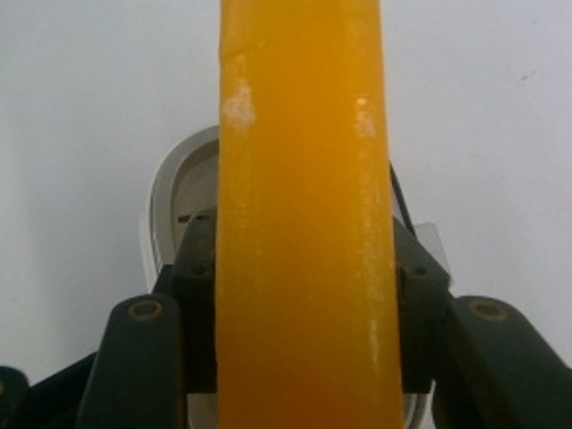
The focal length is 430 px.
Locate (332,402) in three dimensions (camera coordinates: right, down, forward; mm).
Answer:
(7, 30, 68)

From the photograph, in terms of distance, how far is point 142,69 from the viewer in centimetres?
20.4

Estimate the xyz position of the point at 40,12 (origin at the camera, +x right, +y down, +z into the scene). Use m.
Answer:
(-0.125, -0.103, 0.207)

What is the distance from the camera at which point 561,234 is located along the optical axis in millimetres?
200

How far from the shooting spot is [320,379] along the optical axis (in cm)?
6.8

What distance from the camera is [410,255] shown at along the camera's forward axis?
3.44 inches

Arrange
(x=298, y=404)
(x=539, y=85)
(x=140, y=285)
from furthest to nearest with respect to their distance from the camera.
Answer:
(x=539, y=85)
(x=140, y=285)
(x=298, y=404)

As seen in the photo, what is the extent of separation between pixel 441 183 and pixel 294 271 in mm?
150

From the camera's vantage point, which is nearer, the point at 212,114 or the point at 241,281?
the point at 241,281

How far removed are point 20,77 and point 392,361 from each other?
21.6 centimetres

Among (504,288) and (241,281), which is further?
(504,288)

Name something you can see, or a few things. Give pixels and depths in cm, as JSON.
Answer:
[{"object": "orange slab", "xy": [300, 179], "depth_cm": 7.2}]

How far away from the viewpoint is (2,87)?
198mm

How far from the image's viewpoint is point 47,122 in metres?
0.195

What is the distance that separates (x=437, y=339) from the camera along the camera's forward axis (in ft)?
0.254

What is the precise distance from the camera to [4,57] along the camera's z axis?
0.659ft

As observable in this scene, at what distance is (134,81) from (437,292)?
0.178 m

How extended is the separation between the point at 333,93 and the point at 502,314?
47 mm
